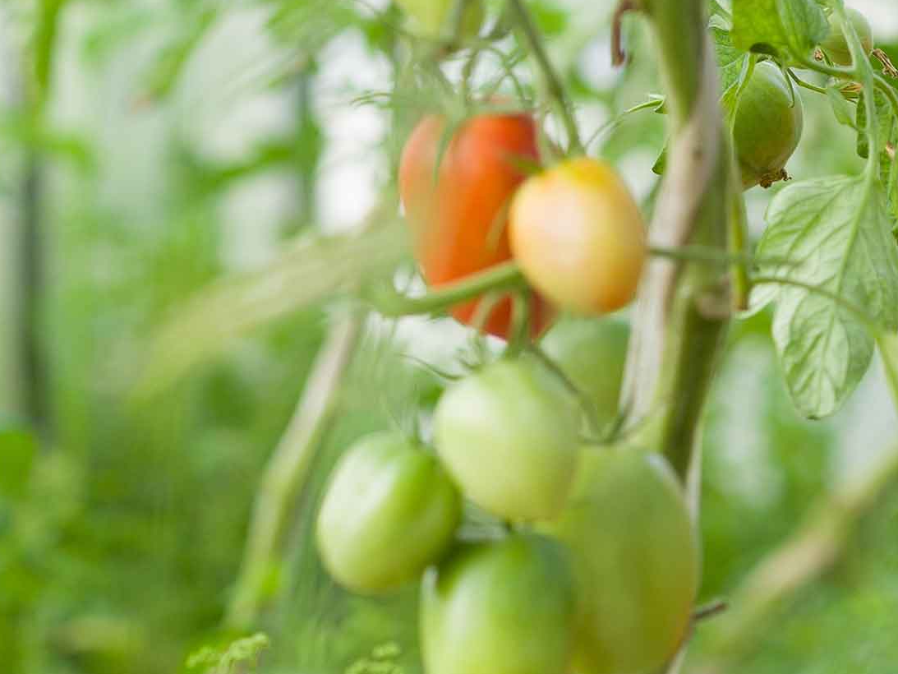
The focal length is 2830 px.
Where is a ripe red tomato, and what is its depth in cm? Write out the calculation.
Pixel: (467, 206)
Opposite edges: (465, 123), (472, 325)
Size in the image = √((472 − 465)² + (325 − 123)²) = 202 px
Real size ≈ 5.7 cm
Distance from the camera = focal length × real size / size in the image = 2830 × 5.7 / 202 = 79.9 cm
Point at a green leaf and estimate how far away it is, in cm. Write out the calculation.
Pixel: (827, 284)
Opposite edges: (817, 417), (832, 175)
Size in the image = √((832 − 817)² + (417 − 175)²) = 242 px
Real size ≈ 8.2 cm
Distance from the camera = focal length × real size / size in the image = 2830 × 8.2 / 242 = 95.9 cm
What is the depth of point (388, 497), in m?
0.778
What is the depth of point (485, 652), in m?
0.770
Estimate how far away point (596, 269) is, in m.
0.755
